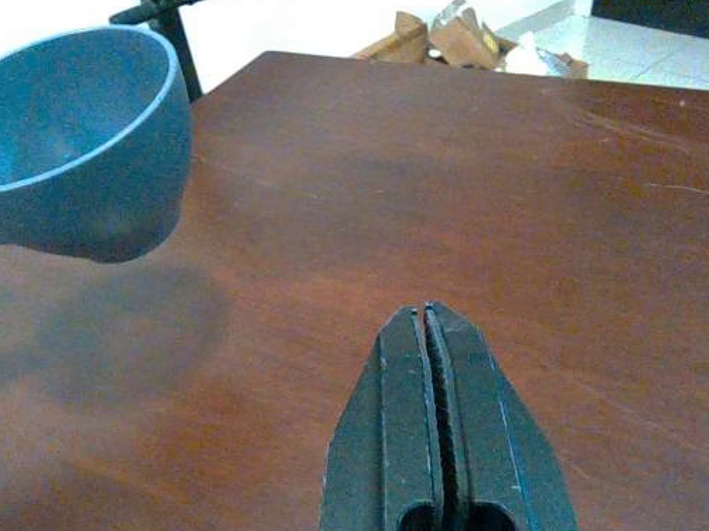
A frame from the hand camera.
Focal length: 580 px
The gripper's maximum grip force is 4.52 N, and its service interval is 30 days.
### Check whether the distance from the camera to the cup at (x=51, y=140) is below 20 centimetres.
no

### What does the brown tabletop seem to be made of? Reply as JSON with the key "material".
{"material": "wood"}

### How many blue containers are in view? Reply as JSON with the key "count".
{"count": 1}

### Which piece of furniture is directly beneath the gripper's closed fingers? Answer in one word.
Table

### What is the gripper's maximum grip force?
The gripper's maximum grip force is 4.52 N.

